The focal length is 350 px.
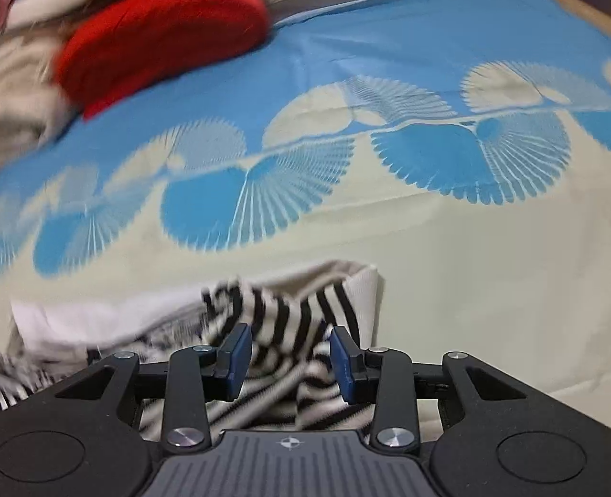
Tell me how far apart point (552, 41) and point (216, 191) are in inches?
27.95

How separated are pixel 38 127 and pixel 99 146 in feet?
1.208

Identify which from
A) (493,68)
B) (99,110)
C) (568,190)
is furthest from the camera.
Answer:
(99,110)

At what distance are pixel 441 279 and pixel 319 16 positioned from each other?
0.826 meters

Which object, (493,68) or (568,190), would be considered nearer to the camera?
(568,190)

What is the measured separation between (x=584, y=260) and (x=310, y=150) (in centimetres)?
34.8

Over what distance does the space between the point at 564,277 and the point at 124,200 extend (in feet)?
1.909

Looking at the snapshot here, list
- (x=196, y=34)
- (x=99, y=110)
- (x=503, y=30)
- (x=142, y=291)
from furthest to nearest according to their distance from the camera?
(x=99, y=110) → (x=196, y=34) → (x=503, y=30) → (x=142, y=291)

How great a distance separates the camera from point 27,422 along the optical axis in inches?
1.90

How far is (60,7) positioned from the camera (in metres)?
0.654

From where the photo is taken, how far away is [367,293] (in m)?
0.296

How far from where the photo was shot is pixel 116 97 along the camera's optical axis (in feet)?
2.673

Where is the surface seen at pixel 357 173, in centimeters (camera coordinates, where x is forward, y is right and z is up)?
(40.5, 6.0, 8.6)

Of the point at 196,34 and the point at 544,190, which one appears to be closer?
the point at 544,190

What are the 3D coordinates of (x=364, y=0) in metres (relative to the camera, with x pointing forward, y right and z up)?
(0.797, 0.168, 0.670)

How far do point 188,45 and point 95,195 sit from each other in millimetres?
445

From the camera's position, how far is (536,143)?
36.3 centimetres

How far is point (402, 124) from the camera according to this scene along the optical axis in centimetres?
44.2

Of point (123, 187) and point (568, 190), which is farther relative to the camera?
point (123, 187)

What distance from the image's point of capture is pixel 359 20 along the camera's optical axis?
0.734 metres

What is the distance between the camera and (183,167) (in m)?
0.517

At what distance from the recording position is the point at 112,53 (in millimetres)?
701

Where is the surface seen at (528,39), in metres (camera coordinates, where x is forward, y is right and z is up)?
(0.523, 0.448, 0.413)
